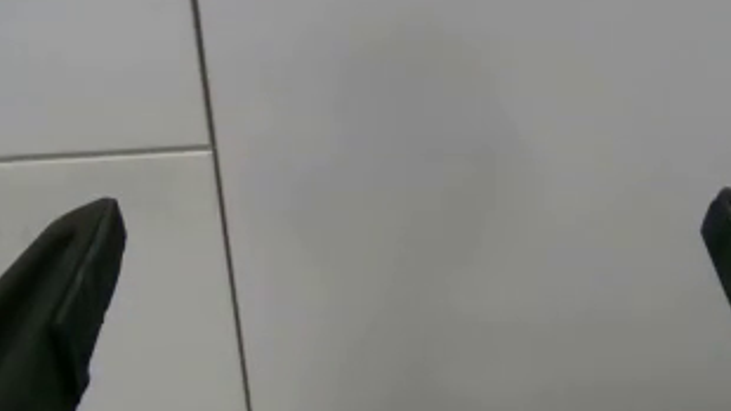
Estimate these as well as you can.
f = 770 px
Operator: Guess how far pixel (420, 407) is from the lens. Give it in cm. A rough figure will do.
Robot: Roughly 48 cm.
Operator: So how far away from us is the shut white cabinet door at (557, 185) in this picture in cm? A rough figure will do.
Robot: Roughly 39 cm.
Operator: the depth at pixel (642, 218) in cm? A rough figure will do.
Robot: Roughly 41 cm.
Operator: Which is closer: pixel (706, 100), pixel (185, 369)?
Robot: Pixel (706, 100).
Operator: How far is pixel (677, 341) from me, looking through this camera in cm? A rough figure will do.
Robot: Roughly 48 cm.
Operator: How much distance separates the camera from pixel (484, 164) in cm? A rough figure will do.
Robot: Roughly 38 cm.
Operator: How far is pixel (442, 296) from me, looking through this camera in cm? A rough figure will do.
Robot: Roughly 43 cm.
